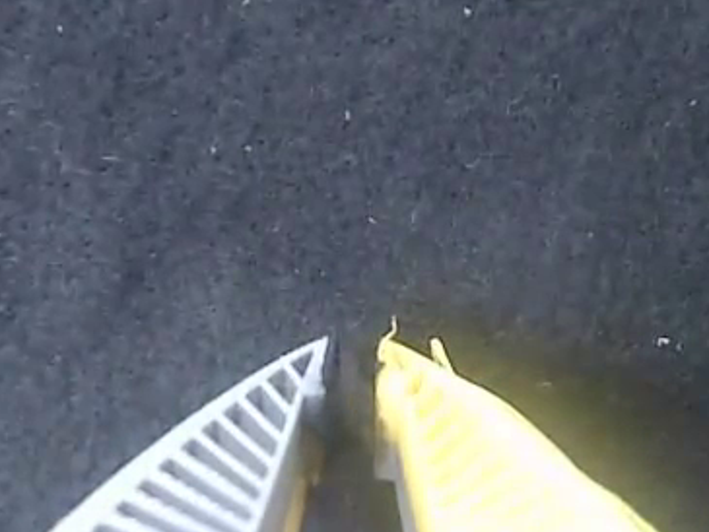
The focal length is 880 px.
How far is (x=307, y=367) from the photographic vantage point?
126 mm

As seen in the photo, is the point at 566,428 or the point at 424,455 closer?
the point at 424,455

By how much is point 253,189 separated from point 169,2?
0.03 meters

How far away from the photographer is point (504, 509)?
3.69 inches

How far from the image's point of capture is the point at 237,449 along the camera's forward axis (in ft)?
0.35

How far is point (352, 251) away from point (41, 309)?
0.162ft

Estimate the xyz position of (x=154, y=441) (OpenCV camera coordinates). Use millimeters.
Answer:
(-30, 27, 140)

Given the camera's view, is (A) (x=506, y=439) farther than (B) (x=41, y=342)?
No

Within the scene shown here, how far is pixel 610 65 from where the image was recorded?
5.12 inches

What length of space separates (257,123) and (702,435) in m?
0.08

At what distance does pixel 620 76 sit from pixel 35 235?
0.09 metres

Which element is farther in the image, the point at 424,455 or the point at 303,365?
the point at 303,365

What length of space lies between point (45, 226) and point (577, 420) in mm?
87

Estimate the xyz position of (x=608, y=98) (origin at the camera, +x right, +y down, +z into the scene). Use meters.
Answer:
(0.038, -0.025, 0.130)

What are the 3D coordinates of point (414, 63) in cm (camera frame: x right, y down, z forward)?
(0.9, -3.1, 13.5)

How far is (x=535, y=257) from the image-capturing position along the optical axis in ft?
0.43

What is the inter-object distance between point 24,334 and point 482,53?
8.4 cm

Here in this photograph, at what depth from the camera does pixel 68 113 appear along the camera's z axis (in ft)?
0.47

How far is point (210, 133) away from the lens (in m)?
0.14

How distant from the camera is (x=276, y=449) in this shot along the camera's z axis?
4.23 inches

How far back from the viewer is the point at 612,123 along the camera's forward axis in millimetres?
130
